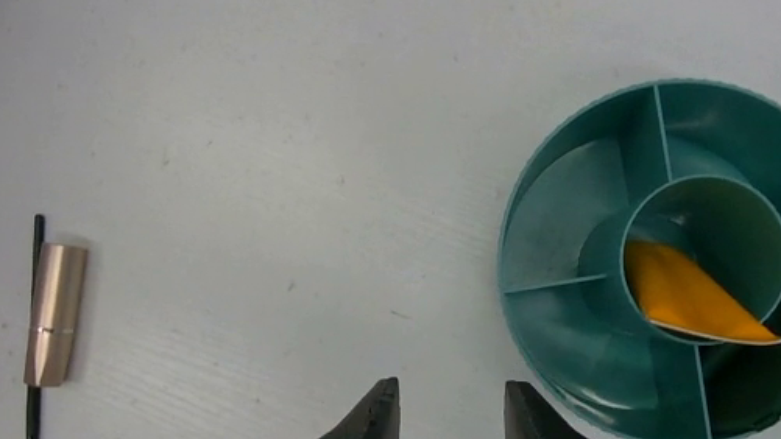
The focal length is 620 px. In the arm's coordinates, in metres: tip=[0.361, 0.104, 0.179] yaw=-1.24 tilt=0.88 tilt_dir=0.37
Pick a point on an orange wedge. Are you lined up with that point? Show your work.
Orange wedge: pixel (696, 298)
Going straight down, the gripper lands at: (468, 354)
Error right in the picture ≈ 0.088 m
Error up in the picture ≈ 0.026 m
Picture right, in the arm's axes = (cos(yaw), sin(yaw)) = (cos(-1.24), sin(-1.24)) = (0.325, -0.946)
Picture up, in the arm's axes = (-sin(yaw), cos(yaw)) = (0.946, 0.325)
Move = error right × picture right + error up × picture up = 0.088 × (0.325, -0.946) + 0.026 × (0.946, 0.325) = (0.053, -0.075) m
New position = tip + move = (0.361, 0.104) + (0.053, -0.075) = (0.414, 0.029) m
Length of the move = √(0.053² + (-0.075)²) = 0.092 m
Lined up (within 0.02 m)? 0.092 ≥ 0.02, so no
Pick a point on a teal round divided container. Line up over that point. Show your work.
Teal round divided container: pixel (549, 232)
Going straight down, the gripper lands at: (468, 354)
Error right in the picture ≈ 0.043 m
Error up in the picture ≈ 0.063 m
Picture right, in the arm's axes = (cos(yaw), sin(yaw)) = (cos(-1.24), sin(-1.24)) = (0.325, -0.946)
Picture up, in the arm's axes = (-sin(yaw), cos(yaw)) = (0.946, 0.325)
Move = error right × picture right + error up × picture up = 0.043 × (0.325, -0.946) + 0.063 × (0.946, 0.325) = (0.074, -0.020) m
New position = tip + move = (0.361, 0.104) + (0.074, -0.020) = (0.435, 0.084) m
Length of the move = √(0.074² + (-0.020)²) = 0.077 m
Lined up to begin with (within 0.02 m)? 0.077 ≥ 0.02, so no
